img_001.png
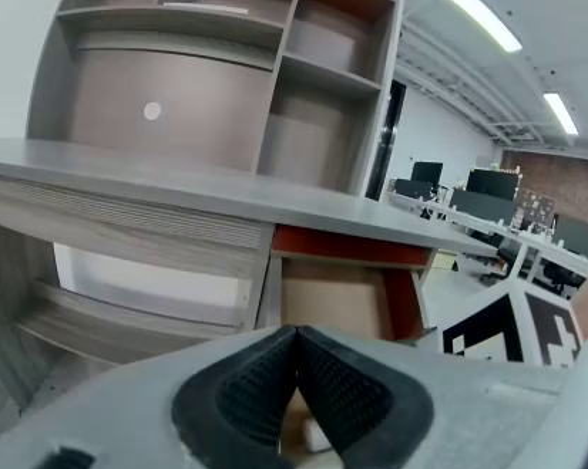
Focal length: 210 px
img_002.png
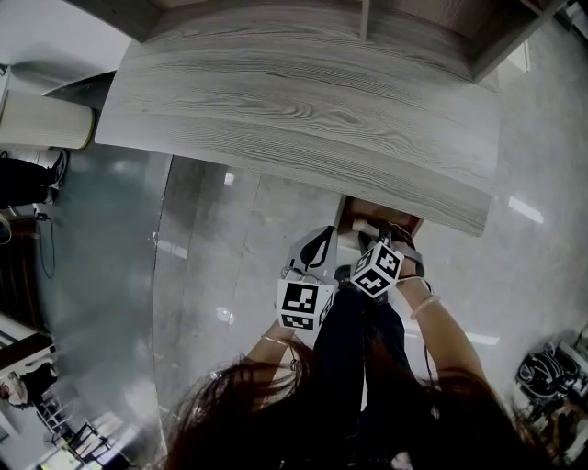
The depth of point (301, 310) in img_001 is 25.1 centimeters.
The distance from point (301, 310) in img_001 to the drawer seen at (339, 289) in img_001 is 6.1 centimeters.
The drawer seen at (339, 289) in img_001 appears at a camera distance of 27.7 centimeters.
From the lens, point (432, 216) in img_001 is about 250.1 centimeters away.
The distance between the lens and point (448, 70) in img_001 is 231.0 centimeters.
